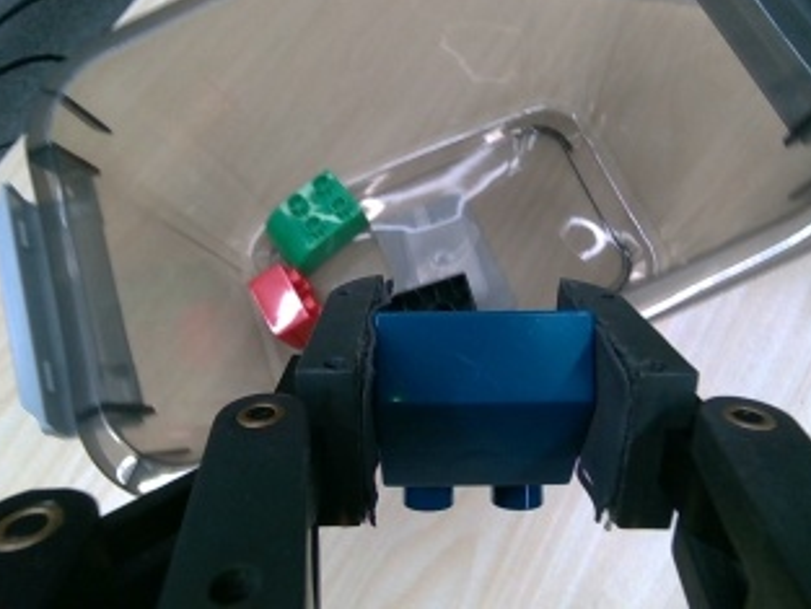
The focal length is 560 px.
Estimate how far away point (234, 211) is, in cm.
29.0
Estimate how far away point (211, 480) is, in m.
0.060
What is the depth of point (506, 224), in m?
0.293
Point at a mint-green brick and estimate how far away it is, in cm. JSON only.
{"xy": [317, 221], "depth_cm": 28.0}
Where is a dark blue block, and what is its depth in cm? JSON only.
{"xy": [483, 374], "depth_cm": 8.8}
